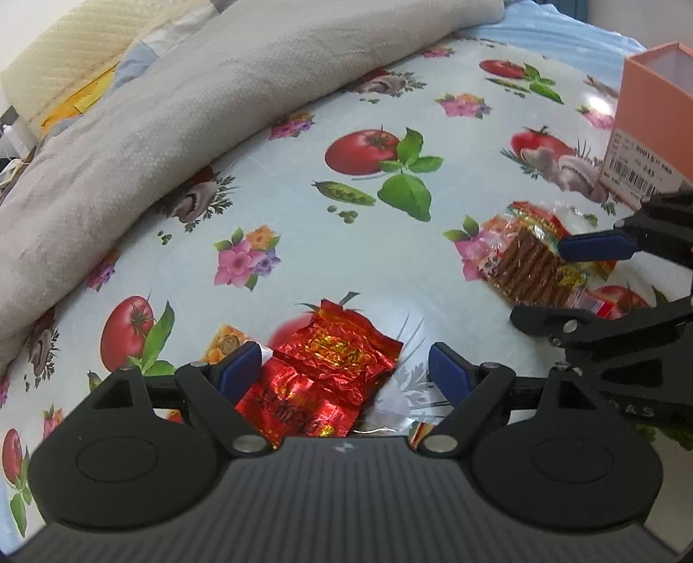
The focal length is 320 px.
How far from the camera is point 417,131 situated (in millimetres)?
277

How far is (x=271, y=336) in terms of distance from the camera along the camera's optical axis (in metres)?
0.193

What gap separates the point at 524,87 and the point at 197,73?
39.2 centimetres

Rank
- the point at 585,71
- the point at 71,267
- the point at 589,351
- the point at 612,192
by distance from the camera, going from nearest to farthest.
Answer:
1. the point at 589,351
2. the point at 612,192
3. the point at 71,267
4. the point at 585,71

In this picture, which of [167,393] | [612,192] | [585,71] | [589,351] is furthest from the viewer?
[585,71]

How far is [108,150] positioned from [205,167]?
11.8cm

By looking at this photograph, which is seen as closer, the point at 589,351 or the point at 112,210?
the point at 589,351

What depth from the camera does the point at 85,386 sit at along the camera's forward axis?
0.646 feet

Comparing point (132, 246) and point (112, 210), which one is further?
point (132, 246)

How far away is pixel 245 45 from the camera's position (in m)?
0.316

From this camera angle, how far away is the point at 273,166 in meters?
0.290

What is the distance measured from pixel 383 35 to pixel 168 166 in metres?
0.309

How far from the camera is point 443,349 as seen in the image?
0.133 meters

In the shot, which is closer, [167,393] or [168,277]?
[167,393]

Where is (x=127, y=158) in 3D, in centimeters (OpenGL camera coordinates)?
(-21.4, 11.0, -24.9)

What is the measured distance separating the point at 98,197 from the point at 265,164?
17.4 centimetres

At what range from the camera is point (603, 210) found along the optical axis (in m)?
0.193

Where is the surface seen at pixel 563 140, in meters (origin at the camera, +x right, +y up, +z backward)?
(0.208, 0.126, -0.241)

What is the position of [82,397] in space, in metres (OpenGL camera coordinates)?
(-0.227, -0.108, -0.192)

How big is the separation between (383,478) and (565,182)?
0.261 metres

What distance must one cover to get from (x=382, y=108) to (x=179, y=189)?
0.771 ft

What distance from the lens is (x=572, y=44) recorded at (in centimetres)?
36.8

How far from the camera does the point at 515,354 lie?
0.156m
